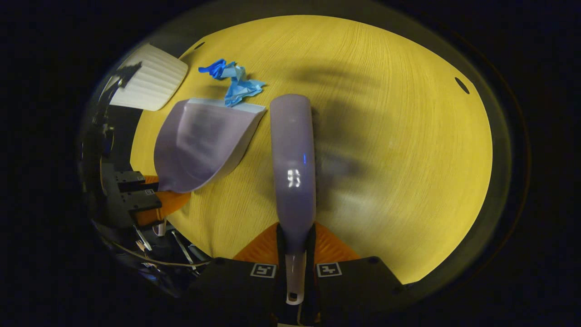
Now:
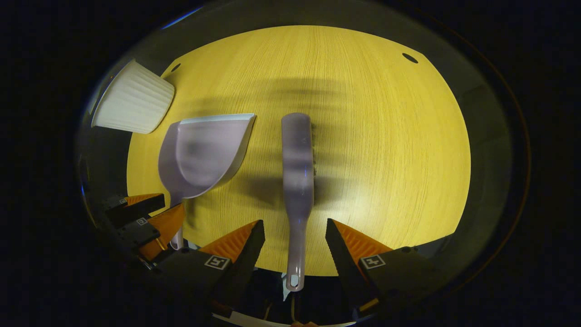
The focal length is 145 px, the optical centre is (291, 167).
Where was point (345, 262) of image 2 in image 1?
on the gripper
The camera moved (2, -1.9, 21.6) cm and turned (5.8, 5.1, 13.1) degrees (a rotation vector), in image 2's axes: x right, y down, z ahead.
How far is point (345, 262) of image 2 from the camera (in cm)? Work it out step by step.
Match in image 1: it moves with the camera, so can't triangulate
Depth ≈ 7.9 cm
